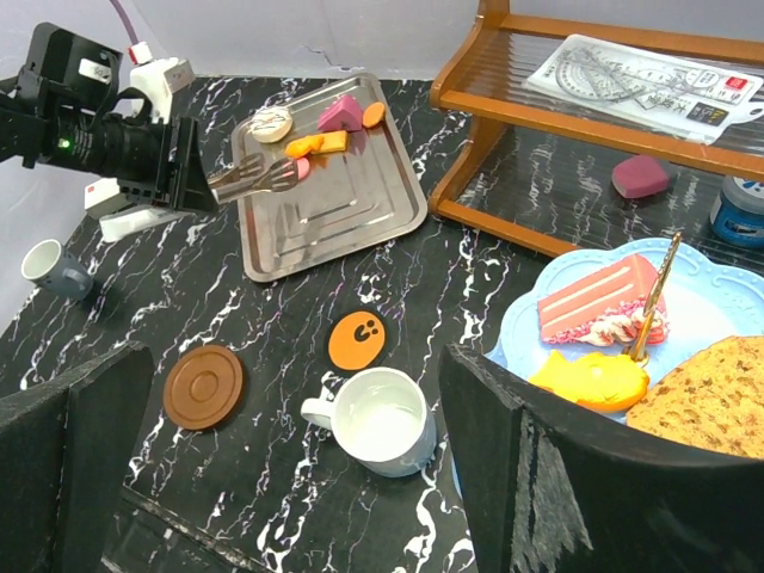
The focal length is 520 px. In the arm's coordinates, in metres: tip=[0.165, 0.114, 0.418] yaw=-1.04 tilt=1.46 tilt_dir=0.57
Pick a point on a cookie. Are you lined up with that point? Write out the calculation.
Cookie: pixel (731, 382)
Going straight down, the gripper lands at: (466, 538)
Gap right in the image ≈ 0.165 m
Gap up in the image ≈ 0.032 m
Image right, in the arm's axes = (cos(yaw), sin(yaw)) = (cos(-1.04), sin(-1.04)) = (0.506, -0.862)
Image up, in the arm's axes = (-sin(yaw), cos(yaw)) = (0.862, 0.506)
Move = gap right · image right + gap up · image up = 0.165 · (0.506, -0.862) + 0.032 · (0.862, 0.506) = (0.111, -0.126) m
New position = tip + move = (0.165, 0.114) + (0.111, -0.126) = (0.276, -0.012) m
Length of the move = √(0.111² + (-0.126)²) = 0.168 m
Lined up (within 0.02 m)? 0.168 ≥ 0.02, so no
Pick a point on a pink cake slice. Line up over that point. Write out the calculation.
Pink cake slice: pixel (599, 300)
Going straight down, the gripper lands at: (466, 538)
Gap right in the image ≈ 0.121 m
Gap up in the image ≈ 0.092 m
Image right, in the arm's axes = (cos(yaw), sin(yaw)) = (cos(-1.04), sin(-1.04)) = (0.506, -0.862)
Image up, in the arm's axes = (-sin(yaw), cos(yaw)) = (0.862, 0.506)
Move = gap right · image right + gap up · image up = 0.121 · (0.506, -0.862) + 0.092 · (0.862, 0.506) = (0.141, -0.058) m
New position = tip + move = (0.165, 0.114) + (0.141, -0.058) = (0.306, 0.056) m
Length of the move = √(0.141² + (-0.058)²) = 0.152 m
Lined up before the move (within 0.02 m)? 0.152 ≥ 0.02, so no
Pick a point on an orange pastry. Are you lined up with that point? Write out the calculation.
Orange pastry: pixel (593, 380)
Going straight down, the gripper lands at: (466, 538)
Gap right in the image ≈ 0.107 m
Gap up in the image ≈ 0.050 m
Image right, in the arm's axes = (cos(yaw), sin(yaw)) = (cos(-1.04), sin(-1.04)) = (0.506, -0.862)
Image up, in the arm's axes = (-sin(yaw), cos(yaw)) = (0.862, 0.506)
Move = gap right · image right + gap up · image up = 0.107 · (0.506, -0.862) + 0.050 · (0.862, 0.506) = (0.097, -0.067) m
New position = tip + move = (0.165, 0.114) + (0.097, -0.067) = (0.262, 0.047) m
Length of the move = √(0.097² + (-0.067)²) = 0.118 m
Lined up (within 0.02 m)? 0.118 ≥ 0.02, so no
